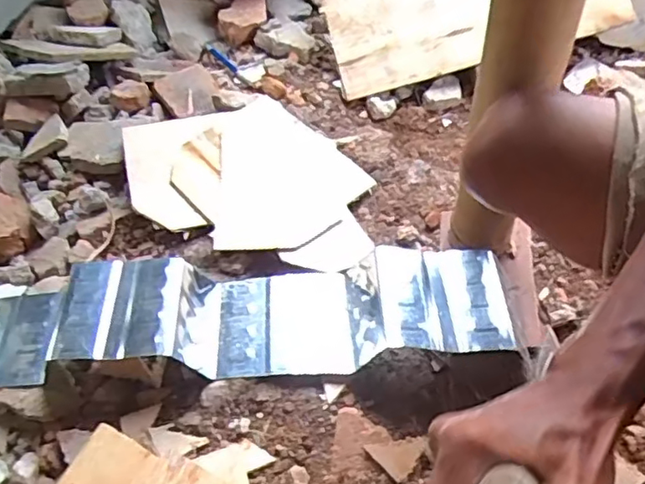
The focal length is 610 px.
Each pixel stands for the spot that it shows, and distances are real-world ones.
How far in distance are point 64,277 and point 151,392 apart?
7.85 inches

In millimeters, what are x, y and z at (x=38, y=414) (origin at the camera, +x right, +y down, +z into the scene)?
(-291, 176, 611)

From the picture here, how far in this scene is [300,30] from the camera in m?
1.050

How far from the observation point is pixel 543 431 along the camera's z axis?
304mm

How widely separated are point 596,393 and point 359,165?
0.531 meters

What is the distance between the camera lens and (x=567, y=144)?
45.9 centimetres

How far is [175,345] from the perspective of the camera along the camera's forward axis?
0.591 m

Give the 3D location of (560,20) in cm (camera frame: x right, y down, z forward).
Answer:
(16.7, -15.5, 43.2)

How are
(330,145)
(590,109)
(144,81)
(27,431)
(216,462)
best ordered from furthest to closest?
(144,81)
(330,145)
(27,431)
(216,462)
(590,109)

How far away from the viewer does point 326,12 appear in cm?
97.5

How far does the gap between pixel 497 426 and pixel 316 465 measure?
298mm

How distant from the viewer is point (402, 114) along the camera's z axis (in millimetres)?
958

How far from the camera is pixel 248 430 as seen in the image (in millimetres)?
591

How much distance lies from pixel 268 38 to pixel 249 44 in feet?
0.114

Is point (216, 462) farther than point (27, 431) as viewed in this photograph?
No

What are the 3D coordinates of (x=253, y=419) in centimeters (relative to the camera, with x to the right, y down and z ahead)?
(-6.9, 17.4, 59.6)

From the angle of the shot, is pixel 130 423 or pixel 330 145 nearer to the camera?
pixel 130 423

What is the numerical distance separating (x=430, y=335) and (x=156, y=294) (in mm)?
279

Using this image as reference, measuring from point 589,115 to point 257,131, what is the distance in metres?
0.481

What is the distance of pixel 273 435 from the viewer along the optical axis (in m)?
0.587

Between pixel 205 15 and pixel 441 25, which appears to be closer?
pixel 441 25

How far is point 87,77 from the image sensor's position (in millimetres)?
895

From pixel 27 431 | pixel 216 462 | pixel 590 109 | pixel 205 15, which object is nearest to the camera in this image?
pixel 590 109
